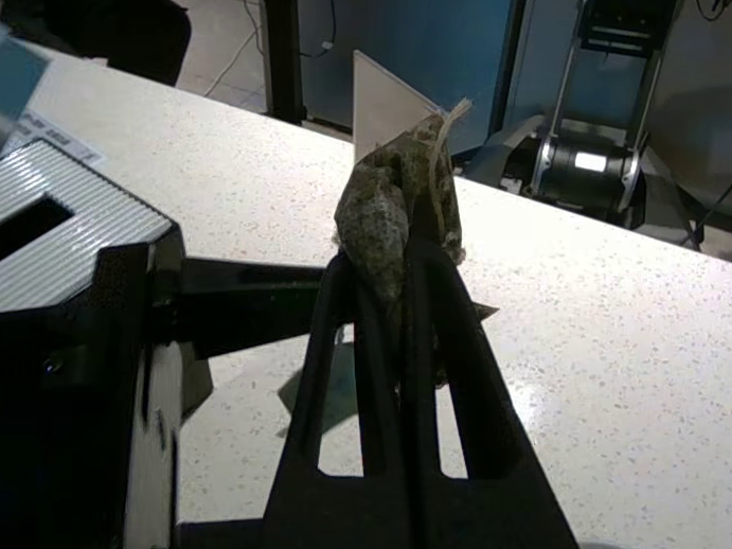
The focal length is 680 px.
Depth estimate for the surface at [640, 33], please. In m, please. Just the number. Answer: 1.153
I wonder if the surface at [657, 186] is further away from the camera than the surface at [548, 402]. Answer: yes
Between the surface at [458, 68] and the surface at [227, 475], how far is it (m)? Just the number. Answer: 1.587
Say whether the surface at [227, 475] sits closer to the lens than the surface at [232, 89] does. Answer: yes
